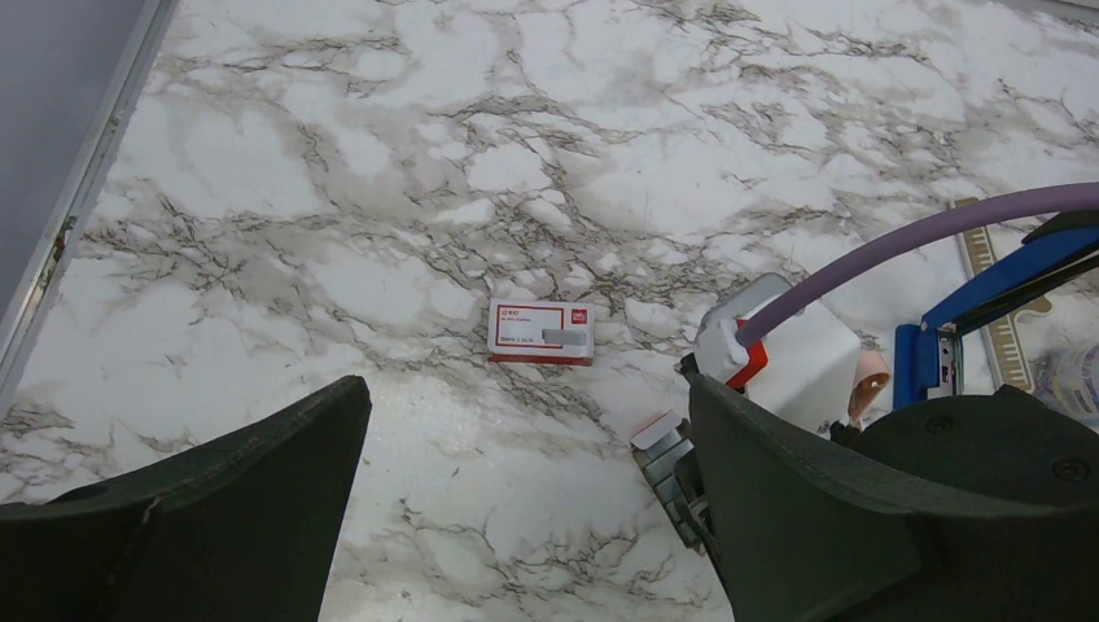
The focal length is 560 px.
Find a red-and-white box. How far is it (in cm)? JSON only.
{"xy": [539, 329], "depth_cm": 35.8}
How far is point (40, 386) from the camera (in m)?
0.342
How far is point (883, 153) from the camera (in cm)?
43.0
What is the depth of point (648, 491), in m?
0.356
